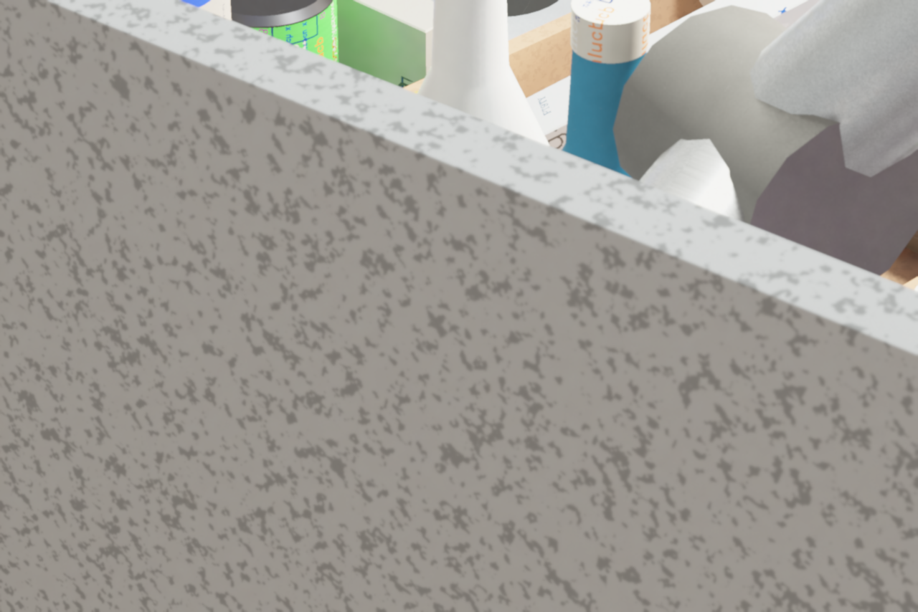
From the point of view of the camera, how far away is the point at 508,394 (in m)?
0.664

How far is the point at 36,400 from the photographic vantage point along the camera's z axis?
2.594 feet

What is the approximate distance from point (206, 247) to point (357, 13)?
0.804m

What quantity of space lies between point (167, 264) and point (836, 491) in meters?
0.200

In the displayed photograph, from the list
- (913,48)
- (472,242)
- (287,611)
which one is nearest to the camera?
(472,242)

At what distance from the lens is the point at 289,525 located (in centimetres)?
74.4

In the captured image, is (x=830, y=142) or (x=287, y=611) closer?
(x=287, y=611)

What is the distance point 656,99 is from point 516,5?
2.115 feet

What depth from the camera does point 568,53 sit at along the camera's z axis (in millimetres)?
1501

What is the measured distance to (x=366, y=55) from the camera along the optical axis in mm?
1511

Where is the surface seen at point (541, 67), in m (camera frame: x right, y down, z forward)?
(0.044, -0.128, 1.490)

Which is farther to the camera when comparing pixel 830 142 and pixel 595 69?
pixel 595 69

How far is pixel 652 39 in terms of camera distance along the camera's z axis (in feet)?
4.362

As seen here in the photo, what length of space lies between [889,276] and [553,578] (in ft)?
2.531

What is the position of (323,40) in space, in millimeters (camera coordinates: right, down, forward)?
(-71, -139, 1455)

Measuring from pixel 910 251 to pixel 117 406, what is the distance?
0.756 meters

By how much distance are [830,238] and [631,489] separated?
35.7 centimetres

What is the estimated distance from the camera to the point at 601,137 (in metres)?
1.076

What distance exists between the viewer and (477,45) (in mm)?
1122

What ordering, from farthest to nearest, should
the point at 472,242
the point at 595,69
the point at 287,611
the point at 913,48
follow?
the point at 595,69 → the point at 913,48 → the point at 287,611 → the point at 472,242

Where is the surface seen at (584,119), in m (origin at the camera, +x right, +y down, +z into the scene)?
(0.048, -0.072, 1.075)
